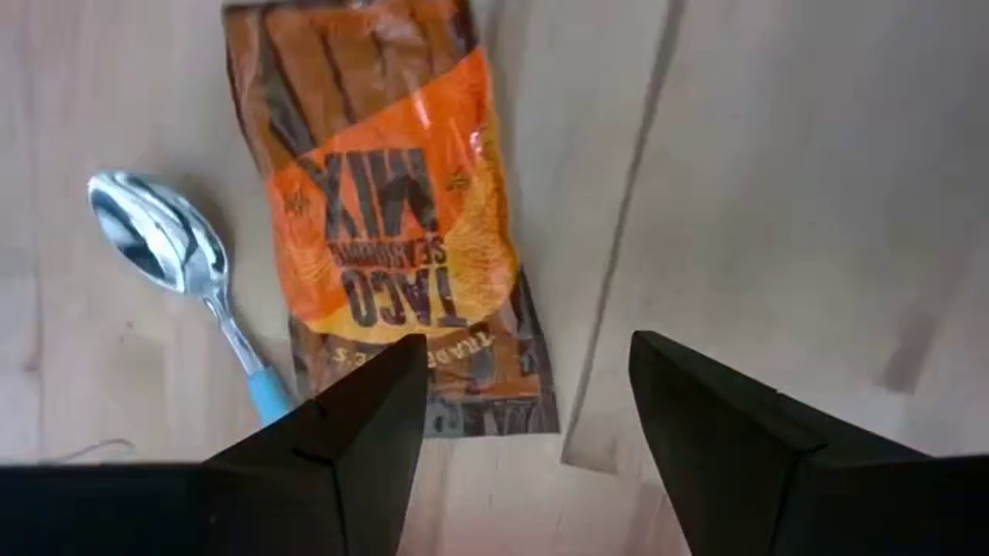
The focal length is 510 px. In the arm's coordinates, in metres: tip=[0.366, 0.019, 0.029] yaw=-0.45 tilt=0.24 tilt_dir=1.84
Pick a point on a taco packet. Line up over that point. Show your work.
Taco packet: at (393, 232)
Spot straight below the gripper: (548, 317)
Error right in the picture ≈ -0.039 m
Error up in the picture ≈ 0.025 m
Picture right, in the arm's axes = (cos(yaw), sin(yaw)) = (cos(-0.45), sin(-0.45)) = (0.900, -0.435)
Picture up, in the arm's axes = (-sin(yaw), cos(yaw)) = (0.435, 0.900)
Move = error right · picture right + error up · picture up = -0.039 · (0.900, -0.435) + 0.025 · (0.435, 0.900) = (-0.024, 0.039) m
Goal = tip + move = (0.366, 0.019) + (-0.024, 0.039) = (0.342, 0.058) m
Distance to move = √((-0.024)² + 0.039²) = 0.046 m
Already lined up (within 0.02 m)? 0.046 ≥ 0.02, so no
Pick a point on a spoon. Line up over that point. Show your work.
Spoon: at (170, 254)
Spot straight below the gripper: (548, 317)
Error right in the picture ≈ -0.106 m
Error up in the picture ≈ 0.017 m
Picture right, in the arm's axes = (cos(yaw), sin(yaw)) = (cos(-0.45), sin(-0.45)) = (0.900, -0.435)
Picture up, in the arm's axes = (-sin(yaw), cos(yaw)) = (0.435, 0.900)
Move = error right · picture right + error up · picture up = -0.106 · (0.900, -0.435) + 0.017 · (0.435, 0.900) = (-0.088, 0.061) m
Goal = tip + move = (0.366, 0.019) + (-0.088, 0.061) = (0.278, 0.080) m
Distance to move = √((-0.088)² + 0.061²) = 0.107 m
Already lined up (within 0.02 m)? 0.107 ≥ 0.02, so no
